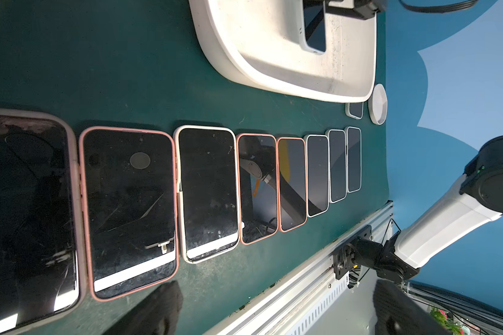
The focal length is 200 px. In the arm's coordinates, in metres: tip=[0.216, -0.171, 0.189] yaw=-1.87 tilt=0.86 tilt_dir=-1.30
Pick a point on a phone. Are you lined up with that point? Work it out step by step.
Phone: at (315, 32)
Going straight down, the gripper lands at: (167, 210)
Gap right in the picture ≈ 0.195 m
Gap up in the picture ≈ 0.227 m
Picture right, in the arm's axes = (cos(yaw), sin(yaw)) = (cos(-1.87), sin(-1.87)) = (-0.295, -0.956)
Picture up, in the arm's axes = (-sin(yaw), cos(yaw)) = (0.956, -0.295)
Move = gap right * picture right + gap up * picture up = 0.195 * (-0.295, -0.956) + 0.227 * (0.956, -0.295) = (0.159, -0.253) m
New position = tip + move = (0.216, -0.171) + (0.159, -0.253) = (0.375, -0.424) m
Length of the move = sqrt(0.159^2 + (-0.253)^2) = 0.299 m
Lined up (within 0.02 m)? 0.299 >= 0.02, so no
